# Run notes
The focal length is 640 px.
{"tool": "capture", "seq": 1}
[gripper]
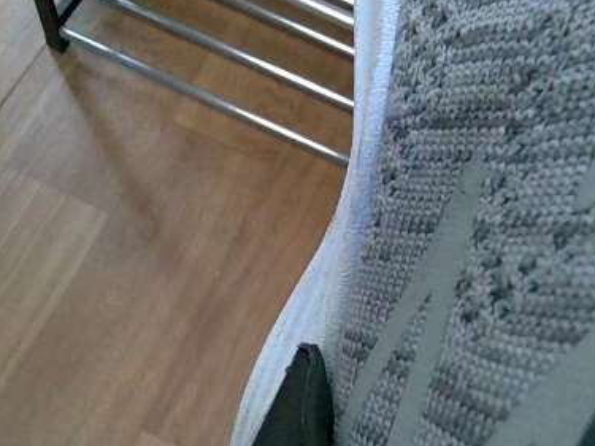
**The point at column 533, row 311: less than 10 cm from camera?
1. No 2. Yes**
2. Yes

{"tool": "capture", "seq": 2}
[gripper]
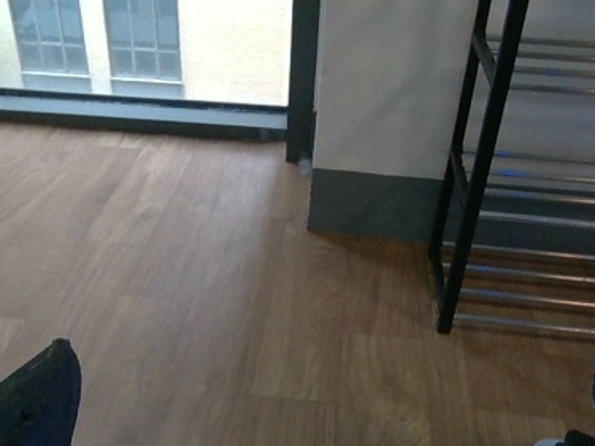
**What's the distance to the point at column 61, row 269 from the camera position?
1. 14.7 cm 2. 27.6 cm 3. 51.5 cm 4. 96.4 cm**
4. 96.4 cm

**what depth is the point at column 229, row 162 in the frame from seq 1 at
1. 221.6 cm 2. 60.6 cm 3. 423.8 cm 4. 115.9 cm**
2. 60.6 cm

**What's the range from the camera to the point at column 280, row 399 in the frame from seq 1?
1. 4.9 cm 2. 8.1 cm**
2. 8.1 cm

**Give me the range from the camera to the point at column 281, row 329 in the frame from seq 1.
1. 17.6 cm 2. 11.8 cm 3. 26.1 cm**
2. 11.8 cm

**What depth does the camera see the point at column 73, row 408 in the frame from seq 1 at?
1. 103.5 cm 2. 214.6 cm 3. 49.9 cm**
3. 49.9 cm

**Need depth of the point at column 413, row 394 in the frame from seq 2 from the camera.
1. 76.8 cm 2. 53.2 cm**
1. 76.8 cm

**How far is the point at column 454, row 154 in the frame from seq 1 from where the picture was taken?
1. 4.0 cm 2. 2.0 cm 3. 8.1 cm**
3. 8.1 cm

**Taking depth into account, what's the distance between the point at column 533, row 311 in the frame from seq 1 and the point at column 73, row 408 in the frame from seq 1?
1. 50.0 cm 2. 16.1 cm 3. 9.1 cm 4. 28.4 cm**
1. 50.0 cm

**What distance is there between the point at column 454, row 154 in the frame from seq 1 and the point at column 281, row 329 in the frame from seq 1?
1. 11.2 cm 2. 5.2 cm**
2. 5.2 cm

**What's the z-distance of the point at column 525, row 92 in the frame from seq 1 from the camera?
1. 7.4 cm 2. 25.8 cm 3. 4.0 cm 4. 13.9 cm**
1. 7.4 cm

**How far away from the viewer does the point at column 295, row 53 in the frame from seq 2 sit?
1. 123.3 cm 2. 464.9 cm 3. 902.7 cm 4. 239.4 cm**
1. 123.3 cm

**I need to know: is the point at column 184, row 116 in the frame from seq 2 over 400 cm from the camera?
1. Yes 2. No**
2. No

